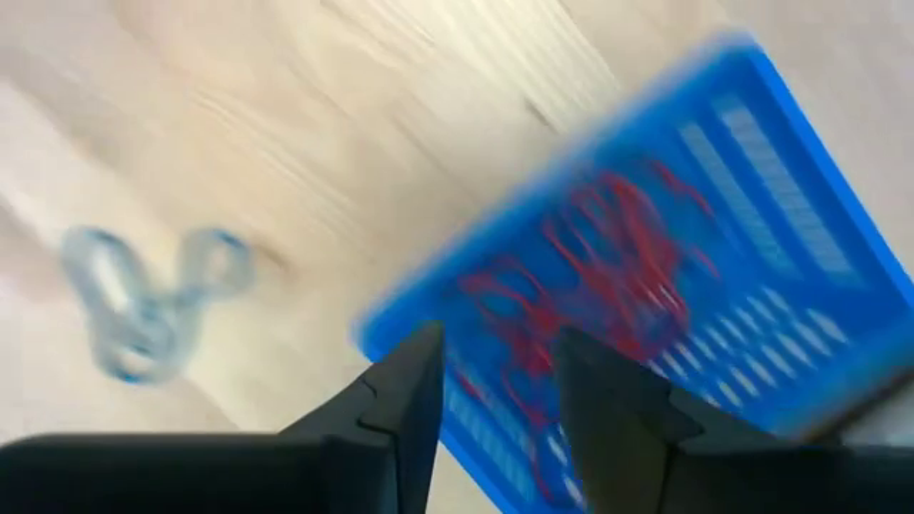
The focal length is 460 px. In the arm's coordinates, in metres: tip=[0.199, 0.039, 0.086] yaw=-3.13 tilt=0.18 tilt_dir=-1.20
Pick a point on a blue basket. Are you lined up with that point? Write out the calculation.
Blue basket: at (789, 344)
Where the gripper would land: (498, 261)
Offset right in the image ≈ 0.106 m
Offset up in the image ≈ -0.023 m
Image right, in the arm's axes = (cos(yaw), sin(yaw)) = (cos(-3.13), sin(-3.13)) = (-1.000, -0.012)
Image up, in the arm's axes = (-sin(yaw), cos(yaw)) = (0.012, -1.000)
Move = offset right * image right + offset up * image up = 0.106 * (-1.000, -0.012) + (-0.023) * (0.012, -1.000) = (-0.106, 0.022) m
Goal = tip + move = (0.199, 0.039) + (-0.106, 0.022) = (0.093, 0.061) m
Distance to move = sqrt((-0.106)^2 + 0.022^2) = 0.108 m
Lined up (within 0.02 m)? 0.108 >= 0.02, so no
